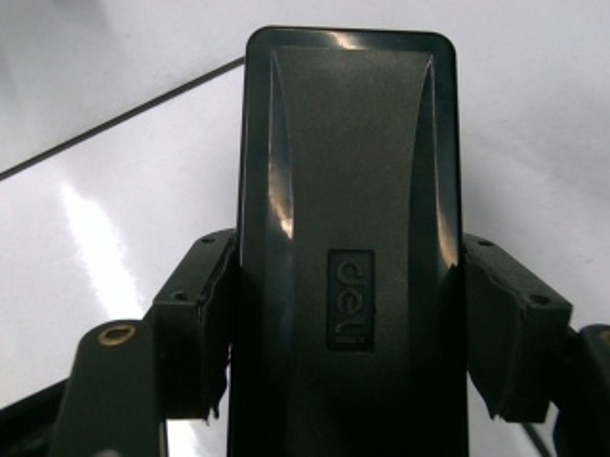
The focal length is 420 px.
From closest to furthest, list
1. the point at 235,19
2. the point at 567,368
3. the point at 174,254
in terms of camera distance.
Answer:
the point at 567,368 < the point at 174,254 < the point at 235,19

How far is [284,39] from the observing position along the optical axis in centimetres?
8.4

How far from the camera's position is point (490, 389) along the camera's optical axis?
0.068 metres

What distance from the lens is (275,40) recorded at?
84mm

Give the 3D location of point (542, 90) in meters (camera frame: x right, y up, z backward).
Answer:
(0.101, 0.059, -0.177)

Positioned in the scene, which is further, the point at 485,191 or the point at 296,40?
the point at 485,191

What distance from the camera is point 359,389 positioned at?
2.87 inches

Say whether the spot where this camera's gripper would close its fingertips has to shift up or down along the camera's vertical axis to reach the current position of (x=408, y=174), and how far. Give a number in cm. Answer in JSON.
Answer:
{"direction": "up", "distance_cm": 1.7}

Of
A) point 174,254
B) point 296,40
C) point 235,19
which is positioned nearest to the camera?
point 296,40

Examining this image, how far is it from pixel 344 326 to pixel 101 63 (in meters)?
0.179

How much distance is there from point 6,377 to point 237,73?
14.9 centimetres

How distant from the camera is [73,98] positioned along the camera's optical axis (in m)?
0.184

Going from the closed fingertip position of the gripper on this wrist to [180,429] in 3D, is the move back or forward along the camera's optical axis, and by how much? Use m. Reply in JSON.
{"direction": "forward", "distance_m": 0.022}

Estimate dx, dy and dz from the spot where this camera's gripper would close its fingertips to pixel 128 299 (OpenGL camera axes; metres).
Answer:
(-0.073, -0.020, -0.040)

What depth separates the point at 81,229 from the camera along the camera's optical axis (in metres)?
0.162

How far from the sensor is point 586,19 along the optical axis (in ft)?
0.613

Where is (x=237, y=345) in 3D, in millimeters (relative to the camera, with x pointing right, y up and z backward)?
(-12, -21, -75)

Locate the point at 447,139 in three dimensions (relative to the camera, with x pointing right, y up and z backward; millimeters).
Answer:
(28, 17, -82)

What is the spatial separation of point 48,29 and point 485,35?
20.5cm

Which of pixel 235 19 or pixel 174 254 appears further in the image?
pixel 235 19

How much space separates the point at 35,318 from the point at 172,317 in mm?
125

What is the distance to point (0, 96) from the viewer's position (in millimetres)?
185

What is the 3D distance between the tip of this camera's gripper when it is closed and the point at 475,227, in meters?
0.076

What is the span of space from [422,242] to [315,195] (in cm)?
2.2

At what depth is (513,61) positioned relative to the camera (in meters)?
0.182

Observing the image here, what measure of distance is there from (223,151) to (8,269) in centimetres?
9.6
